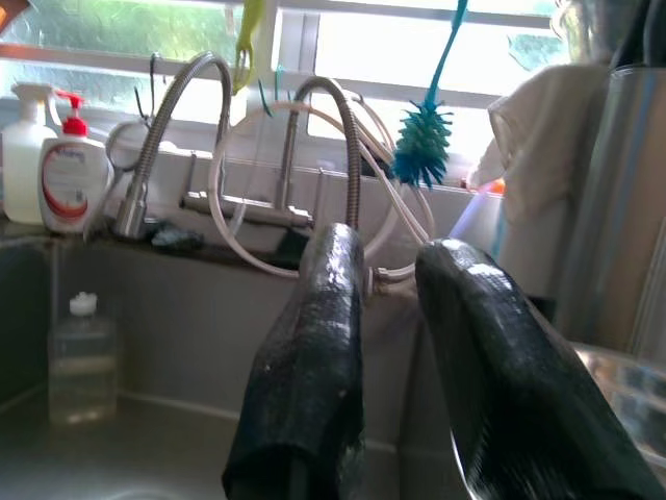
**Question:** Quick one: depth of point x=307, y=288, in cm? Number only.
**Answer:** 7.4

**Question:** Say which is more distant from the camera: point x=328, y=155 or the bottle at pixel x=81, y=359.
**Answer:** point x=328, y=155

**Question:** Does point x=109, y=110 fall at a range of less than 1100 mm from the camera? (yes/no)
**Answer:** Yes

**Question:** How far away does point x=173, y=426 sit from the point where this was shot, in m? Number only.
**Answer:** 0.546

